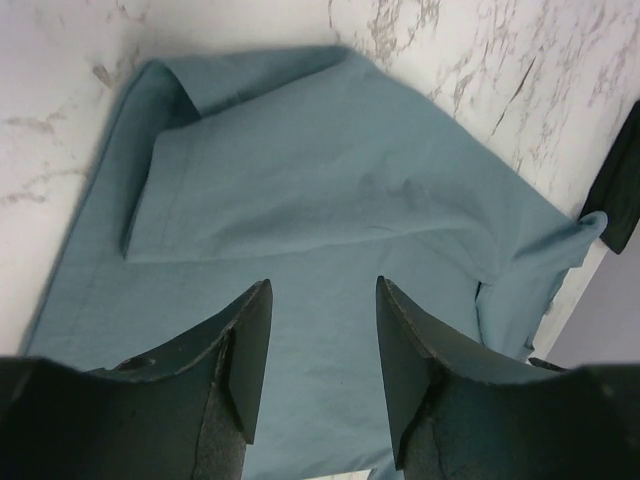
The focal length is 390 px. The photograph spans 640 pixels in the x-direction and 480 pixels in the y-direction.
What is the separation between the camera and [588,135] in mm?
505

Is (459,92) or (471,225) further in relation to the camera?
(471,225)

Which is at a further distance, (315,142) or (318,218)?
(318,218)

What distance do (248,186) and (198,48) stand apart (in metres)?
0.080

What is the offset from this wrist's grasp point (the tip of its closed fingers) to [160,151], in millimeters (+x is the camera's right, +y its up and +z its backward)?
(-82, 64, -47)

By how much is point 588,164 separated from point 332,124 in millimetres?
452

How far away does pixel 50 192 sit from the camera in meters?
0.184

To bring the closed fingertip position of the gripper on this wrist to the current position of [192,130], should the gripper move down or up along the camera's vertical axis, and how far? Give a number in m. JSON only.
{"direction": "up", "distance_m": 0.076}

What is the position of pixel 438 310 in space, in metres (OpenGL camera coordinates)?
(0.124, -0.076, -0.429)

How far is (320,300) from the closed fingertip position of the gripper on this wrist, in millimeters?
167

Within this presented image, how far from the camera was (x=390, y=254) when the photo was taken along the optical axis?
0.347m

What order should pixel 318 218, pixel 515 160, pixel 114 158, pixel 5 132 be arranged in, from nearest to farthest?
pixel 5 132
pixel 114 158
pixel 318 218
pixel 515 160

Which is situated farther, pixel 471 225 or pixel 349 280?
pixel 471 225

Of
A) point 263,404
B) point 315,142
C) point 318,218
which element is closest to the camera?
point 315,142

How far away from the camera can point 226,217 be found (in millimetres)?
240

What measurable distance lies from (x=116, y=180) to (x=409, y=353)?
17.5cm

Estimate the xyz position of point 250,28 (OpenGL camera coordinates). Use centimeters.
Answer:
(-4.1, 11.6, -21.2)

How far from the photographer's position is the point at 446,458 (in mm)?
68

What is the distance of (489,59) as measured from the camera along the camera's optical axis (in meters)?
0.337

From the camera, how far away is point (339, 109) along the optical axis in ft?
0.854

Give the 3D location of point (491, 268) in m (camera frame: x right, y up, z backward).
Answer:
(0.193, -0.031, -0.453)

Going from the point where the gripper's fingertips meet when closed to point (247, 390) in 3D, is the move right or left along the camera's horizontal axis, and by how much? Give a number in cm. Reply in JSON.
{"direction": "left", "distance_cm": 1.9}

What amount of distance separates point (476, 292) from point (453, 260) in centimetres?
8.3

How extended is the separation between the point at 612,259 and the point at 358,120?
0.753m

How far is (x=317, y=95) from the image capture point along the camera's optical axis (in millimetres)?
241

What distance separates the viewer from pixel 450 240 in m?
0.389

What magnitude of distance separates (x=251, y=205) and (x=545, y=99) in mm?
350
